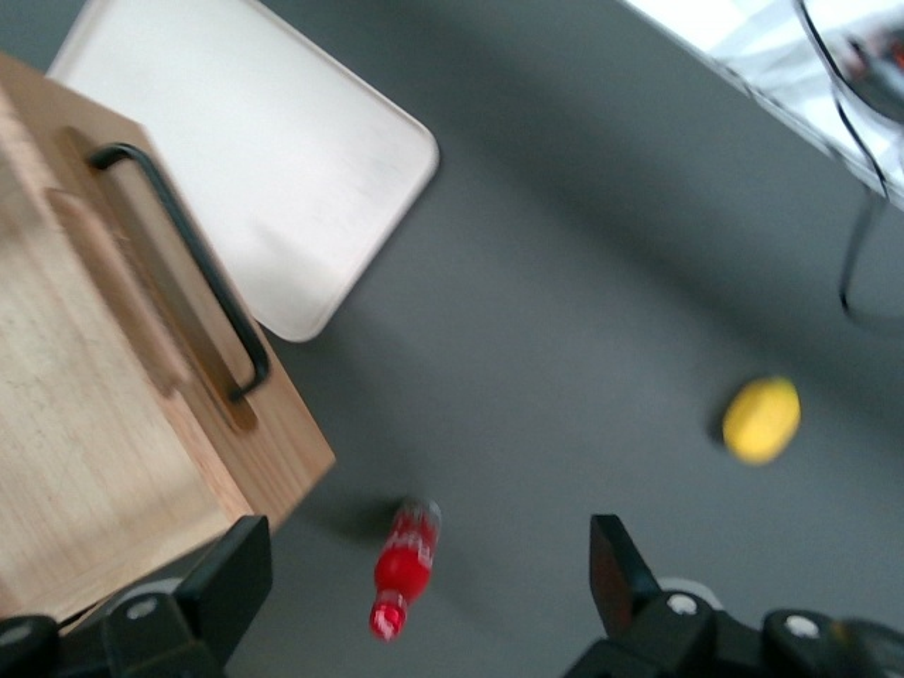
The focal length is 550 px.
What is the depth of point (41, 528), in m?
0.407
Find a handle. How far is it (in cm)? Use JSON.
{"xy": [102, 158], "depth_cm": 30.6}
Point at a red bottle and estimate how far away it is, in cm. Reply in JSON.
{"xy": [403, 568], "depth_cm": 48.6}
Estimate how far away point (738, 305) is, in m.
0.568
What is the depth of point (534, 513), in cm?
60.8
